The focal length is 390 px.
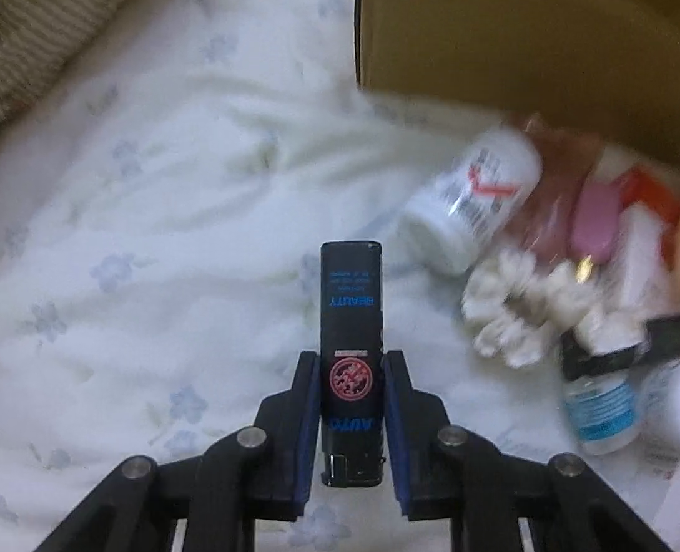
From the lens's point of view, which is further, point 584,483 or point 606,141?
point 606,141

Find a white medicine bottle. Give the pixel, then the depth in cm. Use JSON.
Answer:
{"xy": [468, 201], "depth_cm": 12.6}

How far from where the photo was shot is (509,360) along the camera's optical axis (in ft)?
0.438

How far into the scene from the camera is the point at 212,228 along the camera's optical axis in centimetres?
15.4

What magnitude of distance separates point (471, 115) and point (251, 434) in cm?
16.6

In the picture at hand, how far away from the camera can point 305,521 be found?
126 millimetres

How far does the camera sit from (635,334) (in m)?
0.113

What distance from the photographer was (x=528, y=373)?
14.0 centimetres

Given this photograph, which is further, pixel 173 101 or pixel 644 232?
pixel 173 101

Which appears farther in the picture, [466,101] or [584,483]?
[466,101]

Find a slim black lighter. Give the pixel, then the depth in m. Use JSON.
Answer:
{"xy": [351, 322], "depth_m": 0.116}

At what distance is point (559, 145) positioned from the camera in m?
0.161

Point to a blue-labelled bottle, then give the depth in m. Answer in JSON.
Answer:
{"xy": [602, 413], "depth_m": 0.121}

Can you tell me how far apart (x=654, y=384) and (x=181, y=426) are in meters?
0.195

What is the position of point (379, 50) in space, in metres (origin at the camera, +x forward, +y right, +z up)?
(0.149, 0.017, 0.100)

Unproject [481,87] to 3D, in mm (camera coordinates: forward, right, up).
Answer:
(161, 69, 91)

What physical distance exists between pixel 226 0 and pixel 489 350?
244mm

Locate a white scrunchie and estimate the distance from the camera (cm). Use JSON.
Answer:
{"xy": [524, 307], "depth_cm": 13.5}

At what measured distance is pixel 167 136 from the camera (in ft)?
0.544

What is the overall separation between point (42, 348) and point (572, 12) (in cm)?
26.8

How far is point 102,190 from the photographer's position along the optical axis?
0.161 metres
